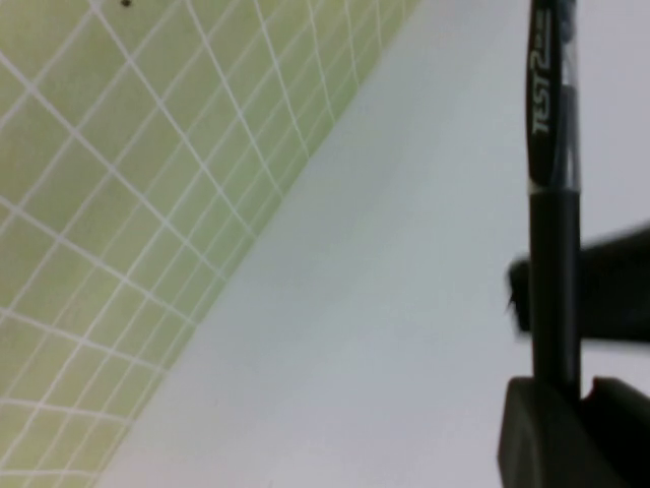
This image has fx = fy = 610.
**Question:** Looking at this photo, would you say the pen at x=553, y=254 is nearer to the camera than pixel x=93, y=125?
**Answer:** yes

